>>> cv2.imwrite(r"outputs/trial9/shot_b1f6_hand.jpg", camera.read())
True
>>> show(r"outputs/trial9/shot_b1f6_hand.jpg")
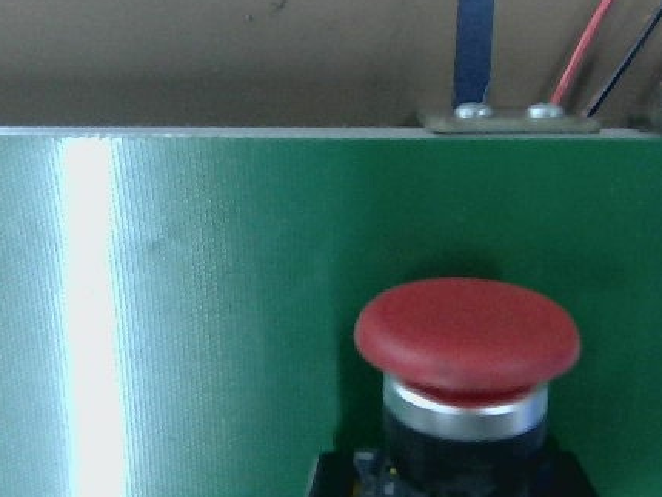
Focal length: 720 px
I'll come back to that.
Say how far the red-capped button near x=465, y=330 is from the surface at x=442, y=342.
0.6cm.

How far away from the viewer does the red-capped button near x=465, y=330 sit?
13.0cm.

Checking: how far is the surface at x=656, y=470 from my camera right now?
15.0cm.

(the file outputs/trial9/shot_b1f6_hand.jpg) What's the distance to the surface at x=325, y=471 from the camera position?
14.7cm.

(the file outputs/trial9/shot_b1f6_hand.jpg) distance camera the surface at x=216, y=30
20.9cm.

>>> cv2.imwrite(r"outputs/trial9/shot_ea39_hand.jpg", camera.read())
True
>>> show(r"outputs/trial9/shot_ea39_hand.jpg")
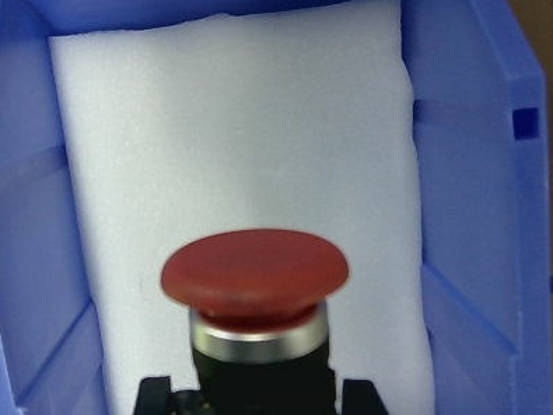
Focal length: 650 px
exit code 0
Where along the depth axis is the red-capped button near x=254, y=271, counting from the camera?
14.2cm.

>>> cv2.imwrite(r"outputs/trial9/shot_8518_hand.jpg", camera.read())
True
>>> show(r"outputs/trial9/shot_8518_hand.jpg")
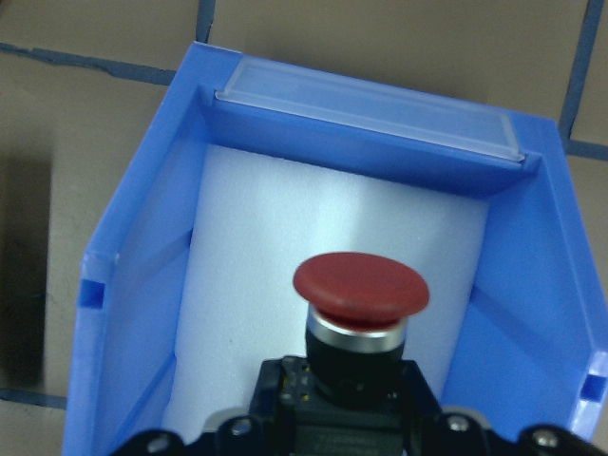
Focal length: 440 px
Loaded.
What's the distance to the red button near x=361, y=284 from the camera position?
13.5cm.

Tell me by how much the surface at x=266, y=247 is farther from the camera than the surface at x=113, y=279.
10.9cm.

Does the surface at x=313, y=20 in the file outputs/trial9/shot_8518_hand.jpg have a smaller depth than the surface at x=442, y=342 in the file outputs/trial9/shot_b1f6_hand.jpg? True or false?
False.

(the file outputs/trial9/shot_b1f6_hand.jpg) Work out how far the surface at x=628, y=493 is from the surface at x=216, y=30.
16.3cm.

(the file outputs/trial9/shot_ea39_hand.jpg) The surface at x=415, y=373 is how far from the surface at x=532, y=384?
11.5cm.

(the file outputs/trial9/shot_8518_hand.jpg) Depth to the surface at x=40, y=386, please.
32.0cm.

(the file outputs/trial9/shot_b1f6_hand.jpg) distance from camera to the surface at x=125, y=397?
15.9cm.

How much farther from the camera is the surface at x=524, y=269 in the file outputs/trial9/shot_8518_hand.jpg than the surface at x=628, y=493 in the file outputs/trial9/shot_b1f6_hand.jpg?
7.2cm.

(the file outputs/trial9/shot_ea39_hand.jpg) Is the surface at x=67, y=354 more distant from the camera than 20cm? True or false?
True.

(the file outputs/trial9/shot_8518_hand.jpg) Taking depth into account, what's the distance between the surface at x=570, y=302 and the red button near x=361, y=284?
11.0cm.

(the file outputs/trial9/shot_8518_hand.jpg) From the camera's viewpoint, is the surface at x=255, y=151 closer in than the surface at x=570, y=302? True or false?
False.

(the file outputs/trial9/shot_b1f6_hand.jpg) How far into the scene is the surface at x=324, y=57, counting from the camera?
20.7cm.

